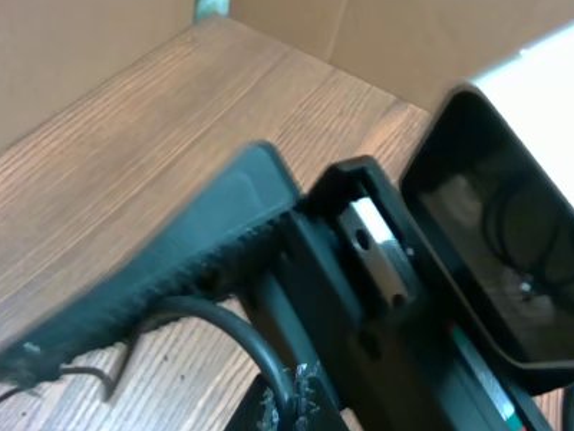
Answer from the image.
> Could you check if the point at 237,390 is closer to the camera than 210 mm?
no
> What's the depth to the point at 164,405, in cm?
43.4 cm or so.
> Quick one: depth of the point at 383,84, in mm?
Estimated at 834 mm.
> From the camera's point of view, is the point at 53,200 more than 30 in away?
no
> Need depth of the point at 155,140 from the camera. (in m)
0.649 m.
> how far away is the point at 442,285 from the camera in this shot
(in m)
Somewhere near 0.114 m.
